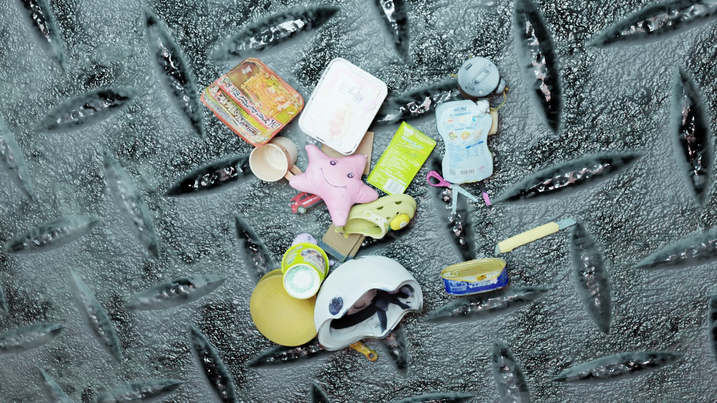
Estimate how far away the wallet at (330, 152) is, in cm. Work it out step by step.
Edges: (321, 149), (372, 149)
True span ~ 11.5 cm
Apparent span = 372 - 321 = 51 px
Focal length ~ 510 px
Distance = focal length * true span / apparent span = 510 * 11.5 / 51 = 115.0 cm
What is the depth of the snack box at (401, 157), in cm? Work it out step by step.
Edges: (420, 131), (383, 190)
True span ~ 15.6 cm
Apparent span = sqrt((420 - 383)**2 + (190 - 131)**2) = 70 px
Distance = focal length * true span / apparent span = 510 * 15.6 / 70 = 113.7 cm
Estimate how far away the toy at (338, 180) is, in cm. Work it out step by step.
Edges: (307, 144), (371, 201)
True span ~ 18.5 cm
Apparent span = sqrt((371 - 307)**2 + (201 - 144)**2) = 86 px
Distance = focal length * true span / apparent span = 510 * 18.5 / 86 = 109.7 cm
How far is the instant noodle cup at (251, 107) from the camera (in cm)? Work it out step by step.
Edges: (221, 75), (280, 131)
True span ~ 17.1 cm
Apparent span = sqrt((280 - 221)**2 + (131 - 75)**2) = 81 px
Distance = focal length * true span / apparent span = 510 * 17.1 / 81 = 107.7 cm
